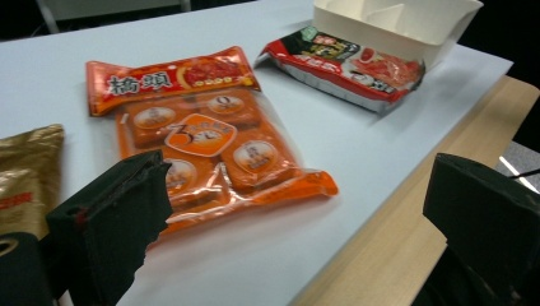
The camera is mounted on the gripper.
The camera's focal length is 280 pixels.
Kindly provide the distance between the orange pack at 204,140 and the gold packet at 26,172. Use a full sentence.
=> As the crow flies, the orange pack at 204,140 to the gold packet at 26,172 is 12.6 cm.
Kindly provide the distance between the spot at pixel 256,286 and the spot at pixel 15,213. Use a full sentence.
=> As the crow flies, the spot at pixel 256,286 to the spot at pixel 15,213 is 15.8 cm.
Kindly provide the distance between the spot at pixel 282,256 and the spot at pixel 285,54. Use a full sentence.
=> As the crow flies, the spot at pixel 282,256 to the spot at pixel 285,54 is 28.6 cm.
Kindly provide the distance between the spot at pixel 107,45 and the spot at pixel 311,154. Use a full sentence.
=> As the crow flies, the spot at pixel 107,45 to the spot at pixel 311,154 is 35.0 cm.
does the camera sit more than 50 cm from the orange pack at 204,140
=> No
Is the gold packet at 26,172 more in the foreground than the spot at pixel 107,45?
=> Yes
